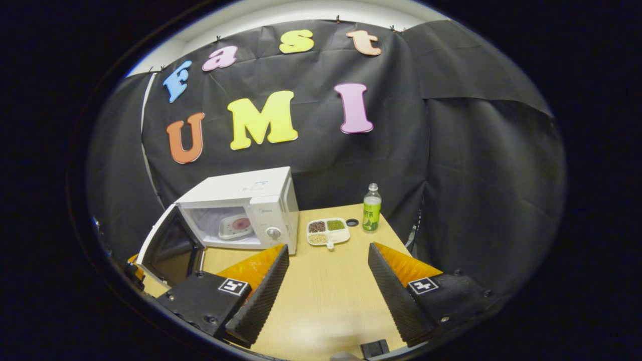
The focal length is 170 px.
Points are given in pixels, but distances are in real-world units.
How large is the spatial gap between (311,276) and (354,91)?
913 mm

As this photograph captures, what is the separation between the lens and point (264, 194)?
41.0cm

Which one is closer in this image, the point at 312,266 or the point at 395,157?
the point at 312,266

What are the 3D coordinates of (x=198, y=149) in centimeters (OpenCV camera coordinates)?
(-66.5, -21.0, 63.2)

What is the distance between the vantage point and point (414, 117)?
2.328ft

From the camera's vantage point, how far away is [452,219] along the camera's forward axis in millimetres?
616

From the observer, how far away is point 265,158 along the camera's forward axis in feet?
2.561

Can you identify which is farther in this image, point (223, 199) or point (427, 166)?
point (427, 166)

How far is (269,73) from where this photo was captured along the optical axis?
0.622 m

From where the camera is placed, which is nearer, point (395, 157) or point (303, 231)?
point (303, 231)

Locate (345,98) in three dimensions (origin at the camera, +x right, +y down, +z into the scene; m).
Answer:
(0.112, -0.492, 0.694)

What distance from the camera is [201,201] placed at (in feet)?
1.283

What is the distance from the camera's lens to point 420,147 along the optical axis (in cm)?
77.0

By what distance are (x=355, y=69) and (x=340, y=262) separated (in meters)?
0.999

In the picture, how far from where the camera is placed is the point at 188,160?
2.025 feet

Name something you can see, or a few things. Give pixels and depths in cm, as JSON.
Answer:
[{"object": "green bottle", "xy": [371, 214], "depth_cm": 52.3}, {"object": "food plate", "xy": [234, 226], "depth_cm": 55.3}, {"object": "divided tray", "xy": [328, 231], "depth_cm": 57.8}, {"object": "wooden table", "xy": [326, 296], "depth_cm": 31.6}]

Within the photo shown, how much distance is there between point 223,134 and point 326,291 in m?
0.883

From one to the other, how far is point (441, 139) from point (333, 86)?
0.637 m
